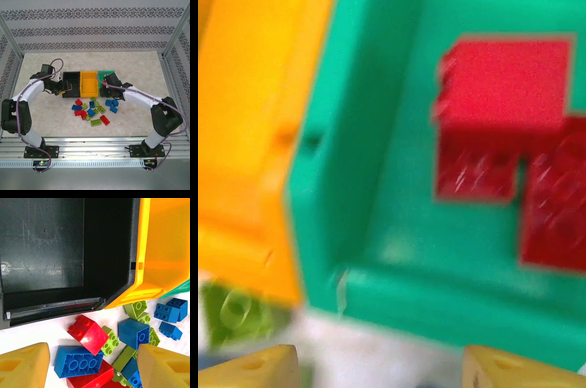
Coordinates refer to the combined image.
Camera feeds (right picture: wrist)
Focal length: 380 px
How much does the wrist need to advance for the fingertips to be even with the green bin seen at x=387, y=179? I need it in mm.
about 104 mm

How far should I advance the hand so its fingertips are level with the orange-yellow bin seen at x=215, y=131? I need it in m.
about 0.137 m

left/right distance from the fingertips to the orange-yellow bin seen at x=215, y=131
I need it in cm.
8.8 cm left

